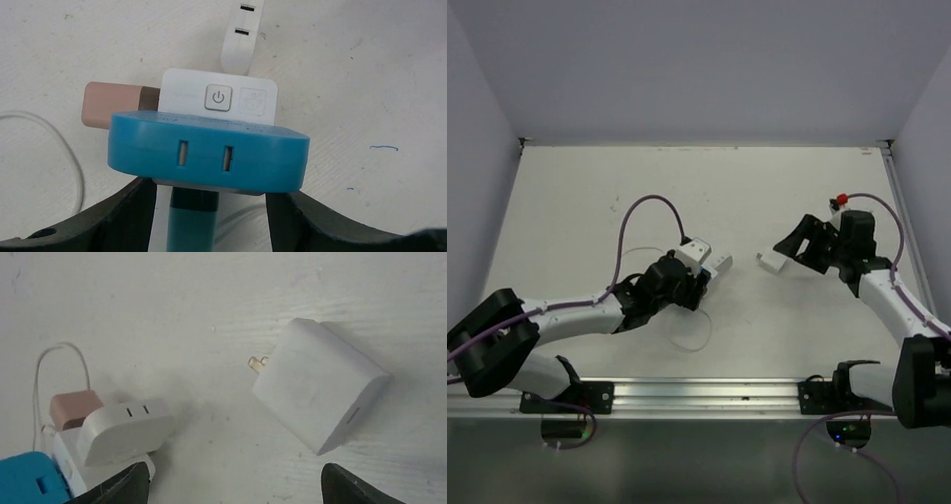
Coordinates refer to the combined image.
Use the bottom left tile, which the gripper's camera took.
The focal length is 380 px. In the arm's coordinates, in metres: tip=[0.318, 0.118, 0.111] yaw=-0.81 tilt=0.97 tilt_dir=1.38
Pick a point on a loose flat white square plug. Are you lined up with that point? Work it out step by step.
Loose flat white square plug: at (317, 382)
Going straight down, the gripper lands at: (320, 447)
Offset right in the picture ≈ -0.001 m
Offset up in the picture ≈ 0.034 m
Picture right, in the arm's axes = (cos(yaw), sin(yaw)) = (cos(-0.81), sin(-0.81)) = (0.689, -0.724)
Picture up, in the arm's axes = (-sin(yaw), cos(yaw)) = (0.724, 0.689)
Move = offset right * picture right + offset up * picture up = -0.001 * (0.689, -0.724) + 0.034 * (0.724, 0.689) = (0.024, 0.024) m
New position = tip + move = (0.318, 0.118) + (0.024, 0.024) = (0.342, 0.142) m
Length of the move = sqrt(0.024^2 + 0.024^2) = 0.034 m
Lined up (within 0.02 m)? 0.034 >= 0.02, so no
